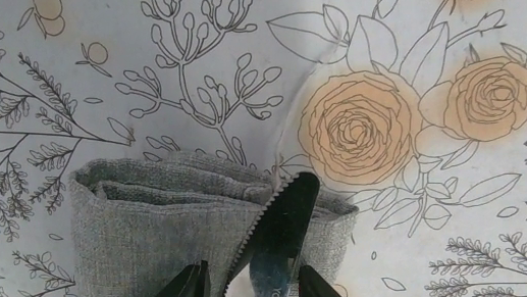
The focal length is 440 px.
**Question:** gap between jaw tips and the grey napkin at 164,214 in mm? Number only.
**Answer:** 36

